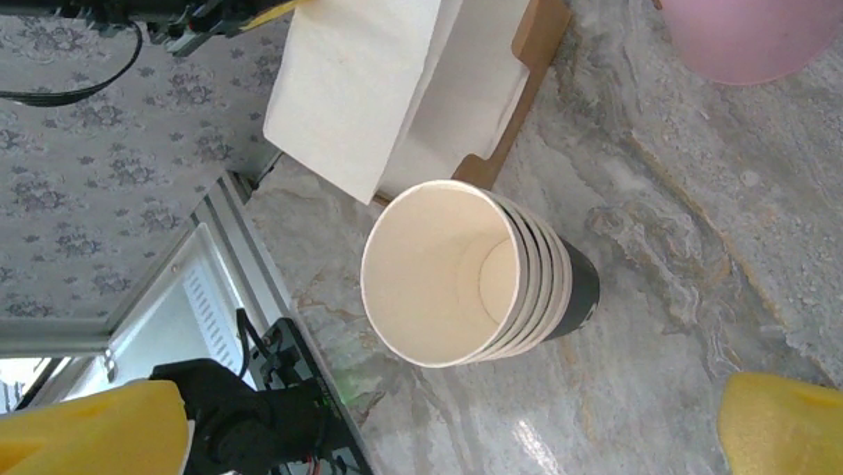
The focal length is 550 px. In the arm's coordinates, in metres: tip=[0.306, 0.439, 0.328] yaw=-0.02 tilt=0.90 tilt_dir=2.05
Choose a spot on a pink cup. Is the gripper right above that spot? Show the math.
Pink cup: at (753, 7)
Going straight down, the gripper lands at: (701, 378)
Offset right in the image ≈ 0.067 m
Offset up in the image ≈ 0.182 m
Image right, in the arm's axes = (cos(yaw), sin(yaw)) = (cos(-0.02), sin(-0.02)) = (1.000, -0.020)
Image up, in the arm's axes = (-sin(yaw), cos(yaw)) = (0.020, 1.000)
Move = offset right * image right + offset up * image up = 0.067 * (1.000, -0.020) + 0.182 * (0.020, 1.000) = (0.071, 0.181) m
Target = tip + move = (0.306, 0.439) + (0.071, 0.181) = (0.377, 0.620) m
Distance to move = sqrt(0.071^2 + 0.181^2) = 0.194 m
Lined up (within 0.02 m)? 0.194 >= 0.02, so no
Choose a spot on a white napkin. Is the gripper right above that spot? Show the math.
White napkin: at (356, 49)
Going straight down, the gripper lands at: (701, 378)
Offset right in the image ≈ -0.155 m
Offset up in the image ≈ 0.208 m
Image right, in the arm's axes = (cos(yaw), sin(yaw)) = (cos(-0.02), sin(-0.02)) = (1.000, -0.020)
Image up, in the arm's axes = (-sin(yaw), cos(yaw)) = (0.020, 1.000)
Move = offset right * image right + offset up * image up = -0.155 * (1.000, -0.020) + 0.208 * (0.020, 1.000) = (-0.151, 0.211) m
Target = tip + move = (0.306, 0.439) + (-0.151, 0.211) = (0.155, 0.650) m
Distance to move = sqrt((-0.151)^2 + 0.211^2) = 0.259 m
Lined up (within 0.02 m)? 0.259 >= 0.02, so no
